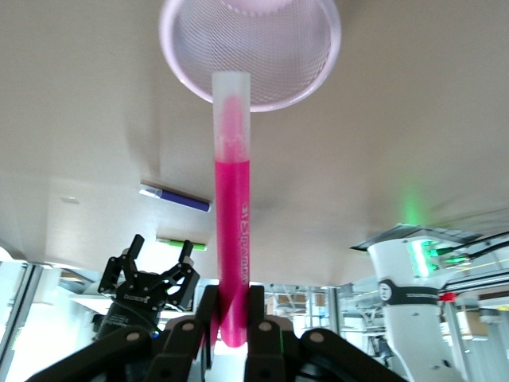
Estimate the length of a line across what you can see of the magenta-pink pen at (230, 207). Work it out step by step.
True size: about 12.5 cm
Edge pixels: (230, 346), (231, 72)
Size in the image = sqrt((231 - 230)^2 + (346 - 72)^2) = 274 px
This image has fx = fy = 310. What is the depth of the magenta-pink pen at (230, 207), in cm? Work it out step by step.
Depth = focal length * true size / size in the image = 310 * 12.5 / 274 = 14.1 cm
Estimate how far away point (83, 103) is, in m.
0.329
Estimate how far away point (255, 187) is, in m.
0.494
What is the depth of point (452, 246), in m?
0.669
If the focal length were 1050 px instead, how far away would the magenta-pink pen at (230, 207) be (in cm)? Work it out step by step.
Depth = focal length * true size / size in the image = 1050 * 12.5 / 274 = 47.9 cm
